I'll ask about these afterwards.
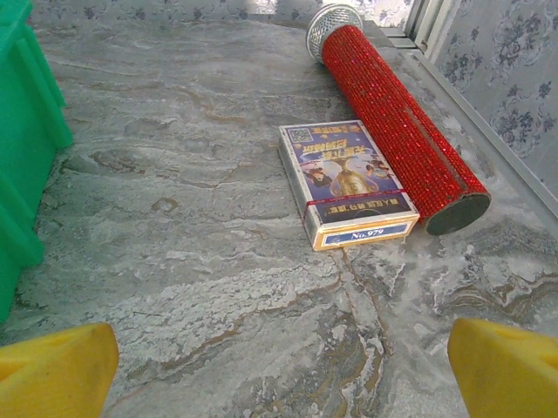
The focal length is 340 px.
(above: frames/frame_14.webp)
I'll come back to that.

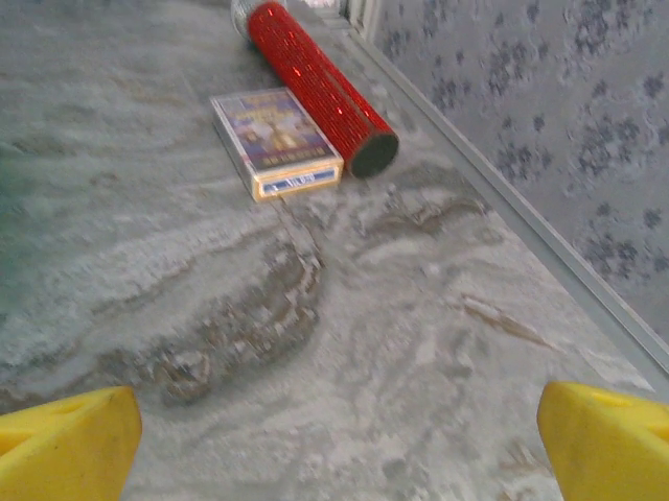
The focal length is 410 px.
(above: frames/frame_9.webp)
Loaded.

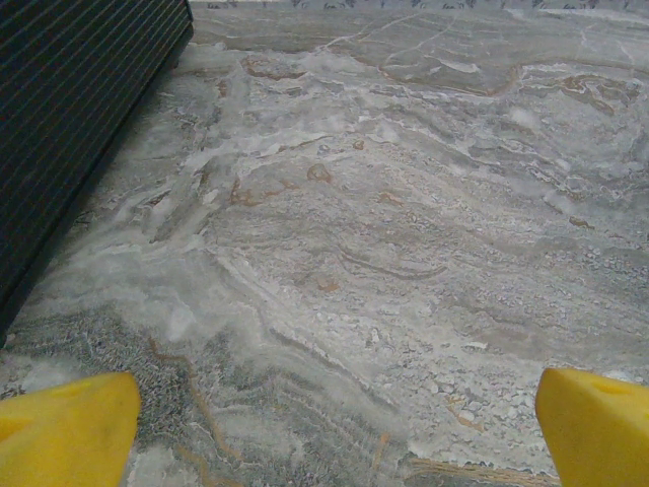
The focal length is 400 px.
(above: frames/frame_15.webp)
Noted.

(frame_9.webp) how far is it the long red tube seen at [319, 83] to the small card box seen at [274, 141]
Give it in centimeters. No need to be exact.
The distance is about 6 cm.
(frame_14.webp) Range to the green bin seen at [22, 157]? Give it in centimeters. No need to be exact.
About 17 cm from the camera.
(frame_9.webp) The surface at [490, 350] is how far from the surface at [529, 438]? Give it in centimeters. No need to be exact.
It's about 4 cm.
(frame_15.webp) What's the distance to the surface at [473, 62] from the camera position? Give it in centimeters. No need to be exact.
Approximately 30 cm.
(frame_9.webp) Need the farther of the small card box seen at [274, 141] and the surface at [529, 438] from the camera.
Looks like the small card box seen at [274, 141].
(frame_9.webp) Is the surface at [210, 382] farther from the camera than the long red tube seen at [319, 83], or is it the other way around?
My answer is the long red tube seen at [319, 83].
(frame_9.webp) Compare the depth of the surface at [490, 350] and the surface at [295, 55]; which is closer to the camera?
The closer one is the surface at [490, 350].
